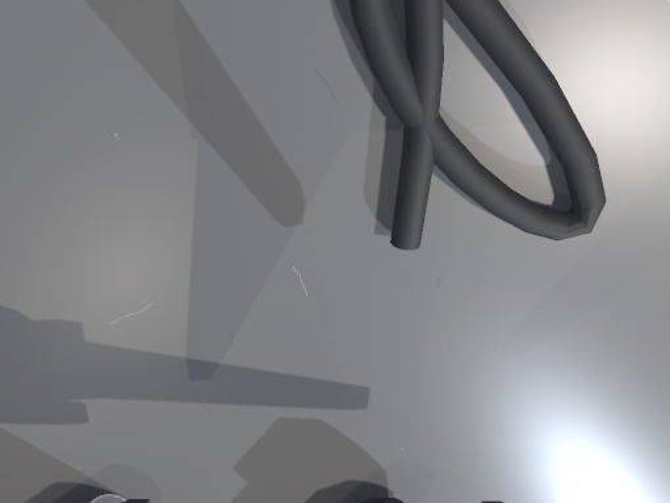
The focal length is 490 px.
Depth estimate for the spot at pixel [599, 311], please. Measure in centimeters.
12.7
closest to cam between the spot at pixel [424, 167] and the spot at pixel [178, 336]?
spot at pixel [424, 167]
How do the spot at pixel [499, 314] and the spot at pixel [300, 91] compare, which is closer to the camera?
spot at pixel [300, 91]
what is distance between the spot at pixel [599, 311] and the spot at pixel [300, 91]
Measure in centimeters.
9.4
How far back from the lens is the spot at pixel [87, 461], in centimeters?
13.5
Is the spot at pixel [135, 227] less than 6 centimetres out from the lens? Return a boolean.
False
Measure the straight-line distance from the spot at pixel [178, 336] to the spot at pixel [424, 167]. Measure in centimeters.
7.0
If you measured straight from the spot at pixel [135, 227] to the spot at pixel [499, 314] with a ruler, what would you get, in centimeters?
8.9
